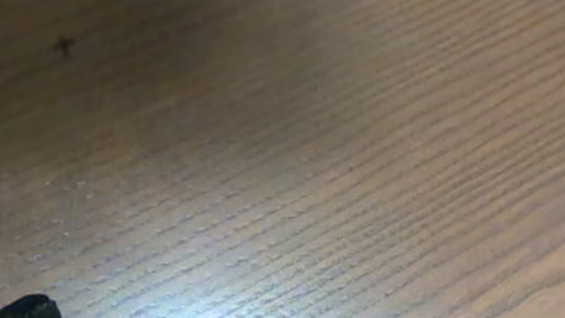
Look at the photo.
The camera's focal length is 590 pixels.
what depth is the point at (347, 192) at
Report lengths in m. 0.205
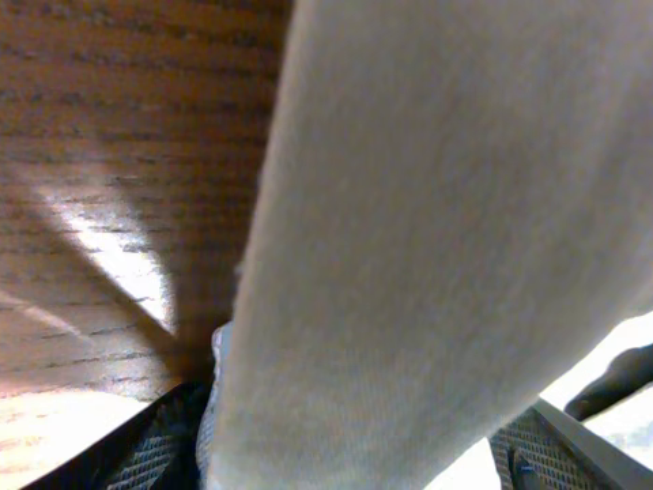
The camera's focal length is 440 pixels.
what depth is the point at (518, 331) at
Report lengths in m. 0.088
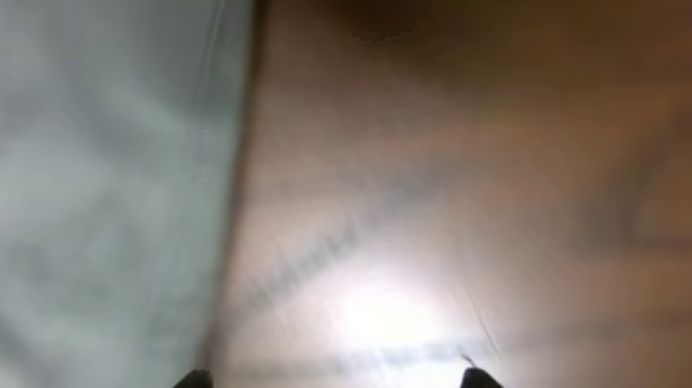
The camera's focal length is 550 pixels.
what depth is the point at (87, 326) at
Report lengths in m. 0.191
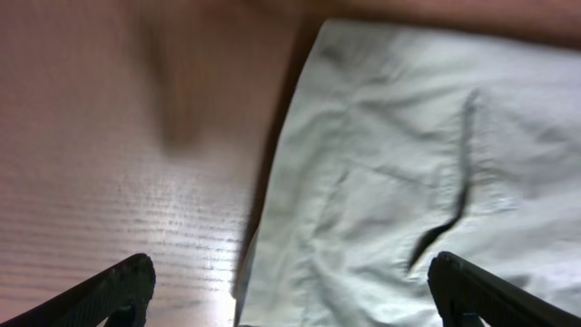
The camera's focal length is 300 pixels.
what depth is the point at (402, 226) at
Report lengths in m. 0.211
